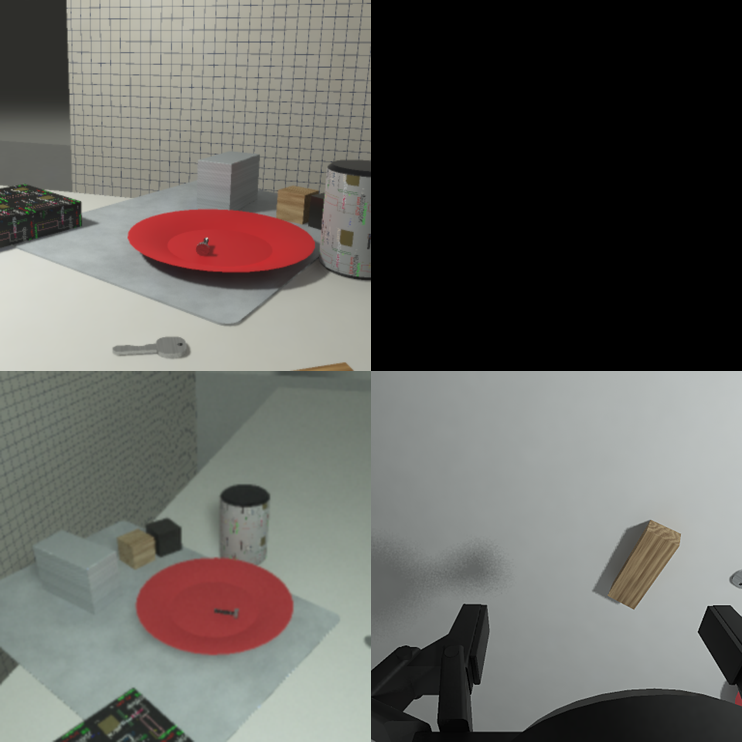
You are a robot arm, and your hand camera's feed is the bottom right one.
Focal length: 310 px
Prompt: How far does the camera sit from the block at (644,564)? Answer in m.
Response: 0.349

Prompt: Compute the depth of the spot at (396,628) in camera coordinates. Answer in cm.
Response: 69.8

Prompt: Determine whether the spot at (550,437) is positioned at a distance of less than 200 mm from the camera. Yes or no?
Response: no

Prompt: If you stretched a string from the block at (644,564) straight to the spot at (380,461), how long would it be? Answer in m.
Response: 0.412

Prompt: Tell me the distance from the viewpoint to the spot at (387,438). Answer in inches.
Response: 17.1

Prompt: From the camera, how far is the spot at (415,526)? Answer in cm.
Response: 50.3

